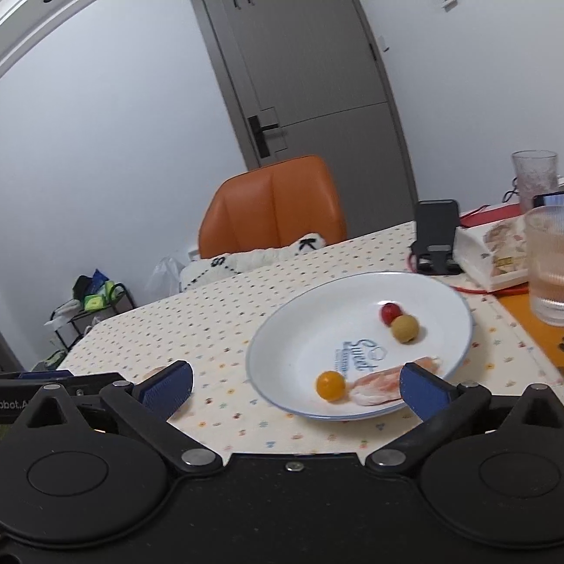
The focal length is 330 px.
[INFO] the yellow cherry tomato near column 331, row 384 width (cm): 2.5
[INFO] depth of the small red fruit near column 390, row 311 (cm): 31.4
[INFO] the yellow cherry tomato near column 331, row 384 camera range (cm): 25.1
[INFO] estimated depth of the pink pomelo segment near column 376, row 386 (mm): 227
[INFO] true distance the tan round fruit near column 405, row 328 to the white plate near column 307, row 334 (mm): 109
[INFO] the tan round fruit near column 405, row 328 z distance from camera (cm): 28.2
